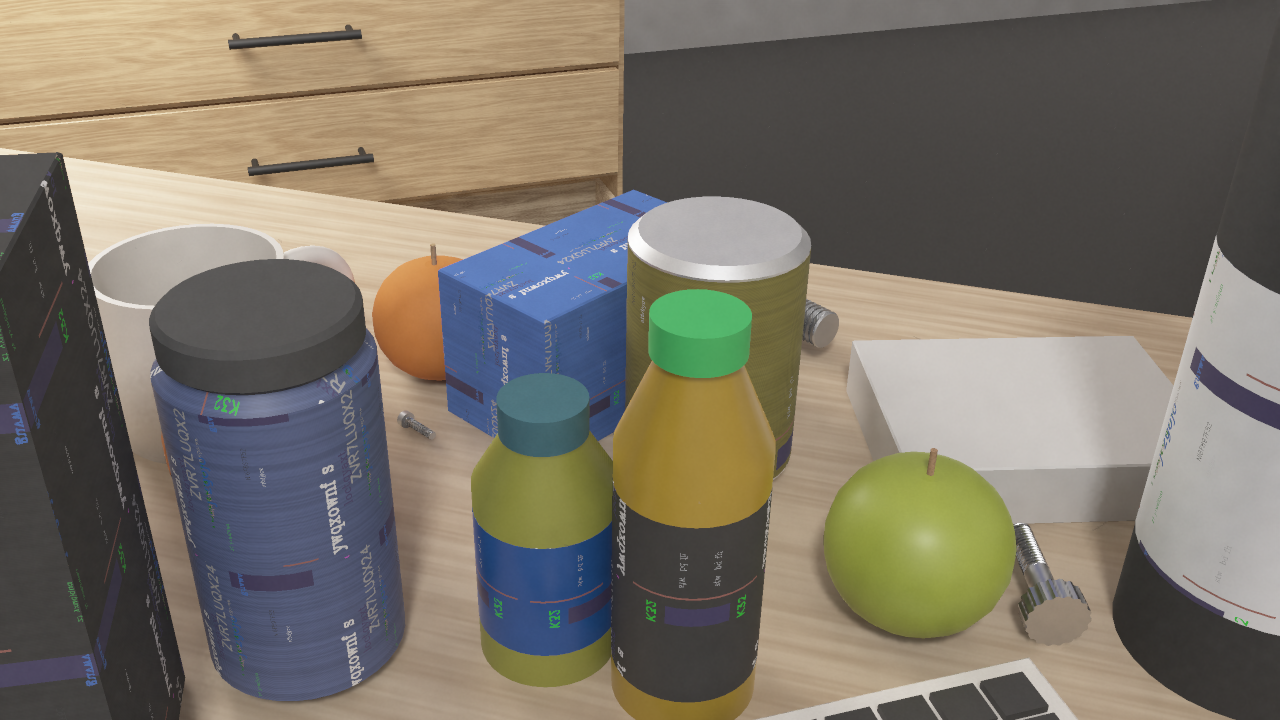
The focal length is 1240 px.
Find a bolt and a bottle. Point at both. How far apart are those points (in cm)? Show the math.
Bolt: at (409, 421), depth: about 56.4 cm
Bottle: at (690, 517), depth: about 36.9 cm
Gap in the image plane: about 12.1 cm
Depth gap = 56.4 - 36.9 = 19.5 cm
Distance = sqrt(gap in the image plane^2 + depth gap^2) = sqrt(12.1^2 + 19.5^2) = 22.9 cm
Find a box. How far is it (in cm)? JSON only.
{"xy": [1021, 416], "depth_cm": 53.3}
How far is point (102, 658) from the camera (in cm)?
32.9
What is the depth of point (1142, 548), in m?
0.440
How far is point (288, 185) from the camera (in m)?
1.518
